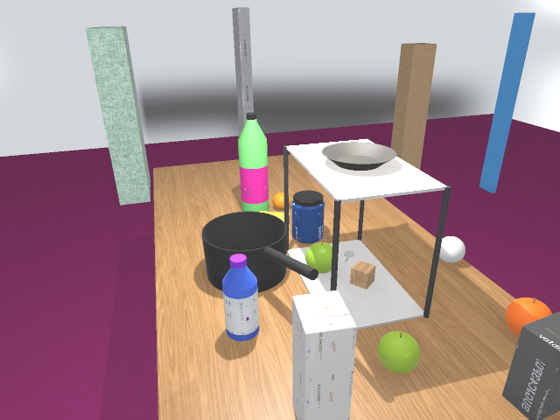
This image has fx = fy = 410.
Input: Can you tell me whether the jar seen at (307, 216) or the block seen at (362, 274) is closer to the camera?
A: the jar B: the block
Output: B
Input: Can you tell me whether the box seen at (322, 356) or the bottle seen at (253, 166) is closer to the camera?
A: the box B: the bottle
Output: A
Input: Can you tell me whether pixel (94, 411) or pixel (522, 311) is closer to the camera?
A: pixel (522, 311) B: pixel (94, 411)
Output: A
Input: Can you tell me whether pixel (254, 240) or pixel (439, 183) is closer to the camera?
A: pixel (439, 183) B: pixel (254, 240)
Output: A
Input: Can you tell me whether pixel (542, 362) or pixel (323, 185) is closer to the camera?
A: pixel (542, 362) B: pixel (323, 185)
Output: A
Input: What's the length of the vector from the jar seen at (307, 216) to the block seen at (362, 274)?
A: 240 mm B: 165 mm
Output: A
Input: What's the distance to pixel (192, 350) from the camera position?
A: 3452 mm B: 7262 mm C: 1641 mm D: 780 mm
Output: D
Input: What distance is there between the bottle seen at (253, 166) and the box seen at (322, 356)?
A: 270 mm B: 783 mm C: 460 mm D: 1334 mm
Output: B
